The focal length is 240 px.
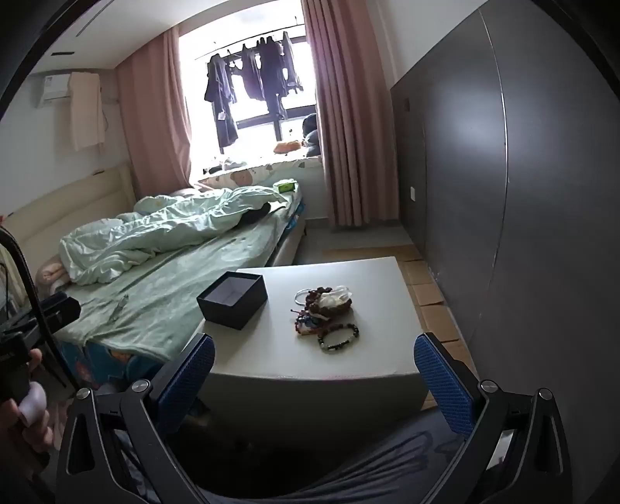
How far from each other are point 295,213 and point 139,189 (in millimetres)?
1952

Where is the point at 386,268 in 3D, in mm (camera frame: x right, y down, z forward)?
(176, 3, 554)

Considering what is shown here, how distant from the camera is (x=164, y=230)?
0.925 m

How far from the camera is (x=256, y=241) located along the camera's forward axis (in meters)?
0.904

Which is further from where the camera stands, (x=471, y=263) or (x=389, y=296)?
(x=471, y=263)

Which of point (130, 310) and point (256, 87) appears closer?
point (130, 310)

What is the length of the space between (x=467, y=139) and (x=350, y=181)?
3.852 feet

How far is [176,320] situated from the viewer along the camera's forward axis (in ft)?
1.590

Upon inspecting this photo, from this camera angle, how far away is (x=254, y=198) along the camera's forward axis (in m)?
1.095

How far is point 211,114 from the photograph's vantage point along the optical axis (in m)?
2.428

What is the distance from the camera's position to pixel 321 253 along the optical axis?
1.700m

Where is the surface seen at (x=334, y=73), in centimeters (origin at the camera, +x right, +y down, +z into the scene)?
(16.1, -144.8, 135.2)

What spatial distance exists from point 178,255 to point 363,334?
808mm

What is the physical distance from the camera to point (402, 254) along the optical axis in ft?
4.931

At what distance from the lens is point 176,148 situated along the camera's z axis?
5.592 feet

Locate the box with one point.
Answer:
(233,304)

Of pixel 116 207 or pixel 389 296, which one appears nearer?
pixel 389 296

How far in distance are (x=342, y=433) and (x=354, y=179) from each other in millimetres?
1704
